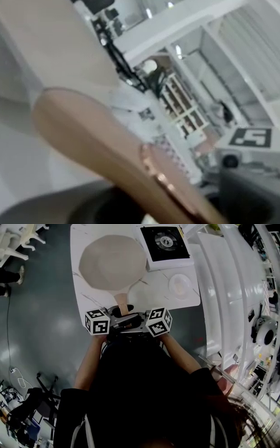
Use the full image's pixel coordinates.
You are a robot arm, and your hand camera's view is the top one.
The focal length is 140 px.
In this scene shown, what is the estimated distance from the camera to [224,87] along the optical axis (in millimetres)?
1438

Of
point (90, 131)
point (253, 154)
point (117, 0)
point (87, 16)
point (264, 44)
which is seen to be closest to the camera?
point (90, 131)

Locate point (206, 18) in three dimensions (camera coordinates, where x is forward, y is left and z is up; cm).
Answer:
(104.9, -58.8, 92.6)

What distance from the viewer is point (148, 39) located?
1.10 metres

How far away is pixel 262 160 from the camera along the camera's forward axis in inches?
3.96

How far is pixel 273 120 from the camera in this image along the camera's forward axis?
0.78 meters

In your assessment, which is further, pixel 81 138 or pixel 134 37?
pixel 134 37

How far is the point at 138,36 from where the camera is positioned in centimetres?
112.6

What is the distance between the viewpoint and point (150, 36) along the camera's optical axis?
109.1cm

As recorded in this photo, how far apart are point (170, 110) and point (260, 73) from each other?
160.46 inches

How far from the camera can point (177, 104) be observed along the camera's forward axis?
222.32 inches

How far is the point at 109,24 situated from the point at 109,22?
0.14 meters

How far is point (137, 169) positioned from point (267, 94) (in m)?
3.04

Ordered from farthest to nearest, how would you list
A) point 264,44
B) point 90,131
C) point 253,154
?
point 264,44
point 253,154
point 90,131

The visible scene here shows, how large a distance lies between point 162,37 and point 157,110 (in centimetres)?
67.3

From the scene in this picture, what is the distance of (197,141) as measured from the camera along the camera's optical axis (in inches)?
198.89

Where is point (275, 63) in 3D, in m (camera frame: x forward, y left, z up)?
(1.319, -1.988, 0.760)

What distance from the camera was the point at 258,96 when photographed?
84.4cm

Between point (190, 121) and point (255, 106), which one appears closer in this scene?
point (255, 106)

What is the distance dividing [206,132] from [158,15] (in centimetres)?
498.7

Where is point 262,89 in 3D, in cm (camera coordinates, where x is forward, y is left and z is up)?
(194.1, -236.1, 44.2)

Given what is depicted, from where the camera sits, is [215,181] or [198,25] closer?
[215,181]

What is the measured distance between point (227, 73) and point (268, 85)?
58.40 inches
